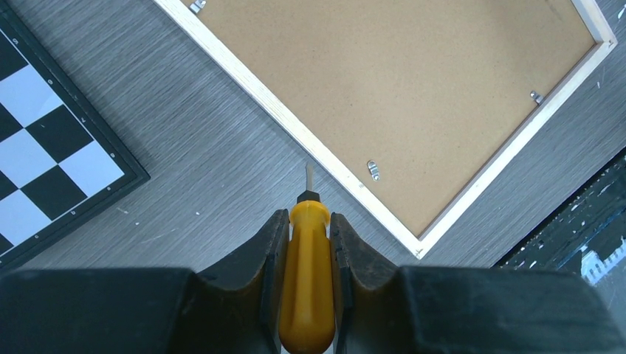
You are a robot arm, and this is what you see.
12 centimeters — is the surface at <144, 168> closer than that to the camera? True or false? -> False
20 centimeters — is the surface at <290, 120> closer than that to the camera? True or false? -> False
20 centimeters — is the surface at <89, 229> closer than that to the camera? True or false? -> False
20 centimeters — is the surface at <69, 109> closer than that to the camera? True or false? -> False
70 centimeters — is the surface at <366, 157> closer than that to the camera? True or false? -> True
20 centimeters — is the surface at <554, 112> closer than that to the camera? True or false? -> False
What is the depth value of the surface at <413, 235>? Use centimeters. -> 35
